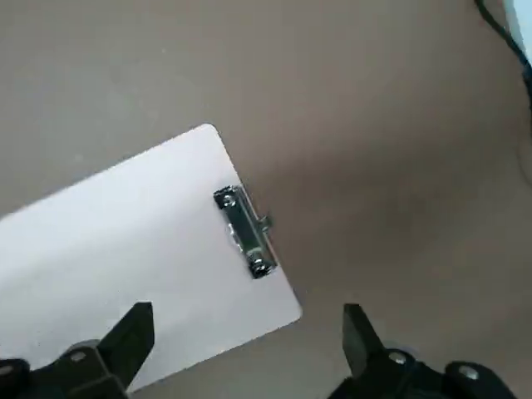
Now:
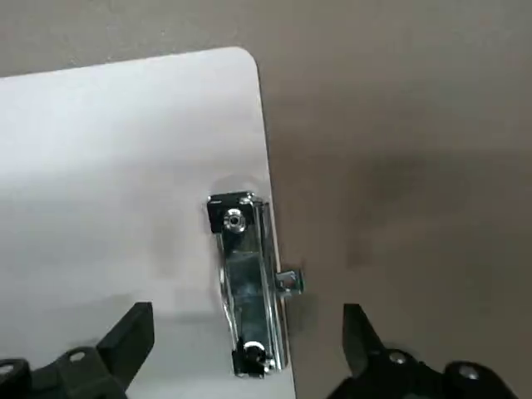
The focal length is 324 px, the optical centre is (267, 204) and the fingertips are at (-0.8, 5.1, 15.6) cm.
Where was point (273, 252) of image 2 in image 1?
[251, 211]
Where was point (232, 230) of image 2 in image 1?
[228, 206]
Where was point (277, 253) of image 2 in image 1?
[253, 211]
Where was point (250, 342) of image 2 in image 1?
[255, 258]
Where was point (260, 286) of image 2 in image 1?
[251, 229]
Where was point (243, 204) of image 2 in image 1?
[229, 192]
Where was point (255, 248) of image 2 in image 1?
[242, 211]
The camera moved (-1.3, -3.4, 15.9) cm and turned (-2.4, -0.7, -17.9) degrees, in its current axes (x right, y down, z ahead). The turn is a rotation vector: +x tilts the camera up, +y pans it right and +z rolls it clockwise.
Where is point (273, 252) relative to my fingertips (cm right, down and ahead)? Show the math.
Same point in image 1: (251, 211)
Lens distortion: small
Without the rotation = (251, 211) rotated by (2.4, 0.7, 17.9) degrees = (256, 193)
Shift in y = 193 - 252 = -59 px
Pixels from centre = 193 - 204 = -11 px
Depth = (focal length * move down - pixels from centre * move ahead) / shift = (324 * (-3.4) - (-11) * 15.9) / (-59) = (-1101.6 - (-174.9)) / (-59) = -926.7 / (-59) = 15.7 cm
Right of the camera = (x - centre x) * depth / focal length = (273 - 267) * 15.7 / 324 = 0.3 cm
Down from the camera = (y - centre y) * depth / focal length = (252 - 204) * 15.7 / 324 = 2.3 cm
Offset = (right, down, depth) - fingertips = (0.3, 2.3, 15.7) - (-0.8, 5.1, 15.6) = (1.1, -2.8, 0.1) cm
Would the fingertips close on that exact spot? no
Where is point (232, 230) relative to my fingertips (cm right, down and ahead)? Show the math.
Same point in image 1: (228, 206)
Lens distortion: small
Without the rotation = (228, 206) rotated by (2.4, 0.7, 17.9) degrees = (235, 181)
Shift in y = 181 - 230 = -49 px
Pixels from centre = 181 - 204 = -23 px
Depth = (focal length * move down - pixels from centre * move ahead) / shift = (324 * (-3.4) - (-23) * 15.9) / (-49) = (-1101.6 - (-365.7)) / (-49) = -735.9 / (-49) = 15.0 cm
Right of the camera = (x - centre x) * depth / focal length = (232 - 267) * 15.0 / 324 = -1.6 cm
Down from the camera = (y - centre y) * depth / focal length = (230 - 204) * 15.0 / 324 = 1.2 cm
Offset = (right, down, depth) - fingertips = (-1.6, 1.2, 15.0) - (-0.8, 5.1, 15.6) = (-0.8, -3.9, -0.6) cm
Would the fingertips close on that exact spot? no
